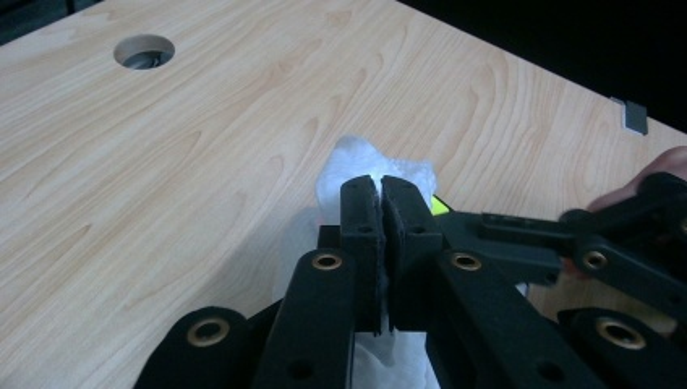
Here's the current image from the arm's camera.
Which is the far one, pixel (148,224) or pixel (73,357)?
pixel (148,224)

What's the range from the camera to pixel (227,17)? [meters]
0.354 m

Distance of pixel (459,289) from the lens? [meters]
0.064 m

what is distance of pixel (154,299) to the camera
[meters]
0.201 m

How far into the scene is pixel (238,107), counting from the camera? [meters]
0.289 m

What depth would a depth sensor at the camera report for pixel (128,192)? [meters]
0.235 m

